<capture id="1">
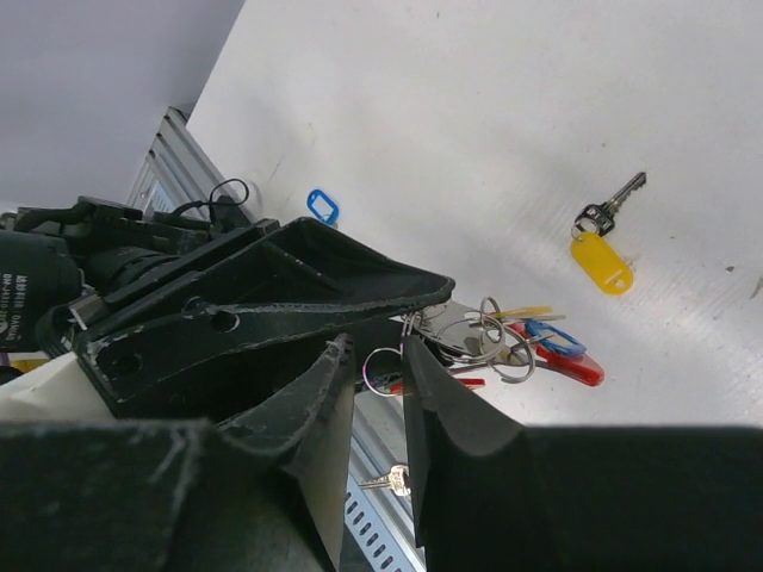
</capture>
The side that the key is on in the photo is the right.
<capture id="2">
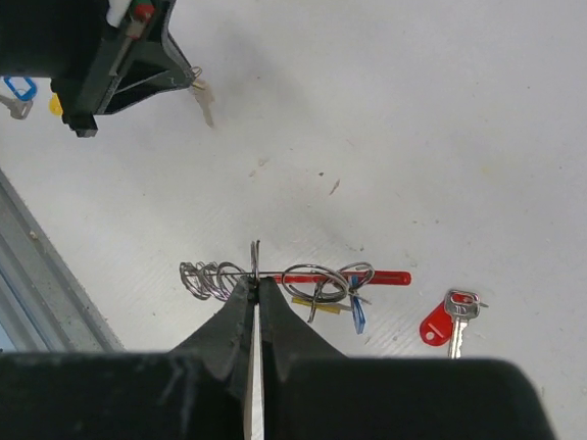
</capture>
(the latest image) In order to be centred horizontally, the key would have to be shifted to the right.
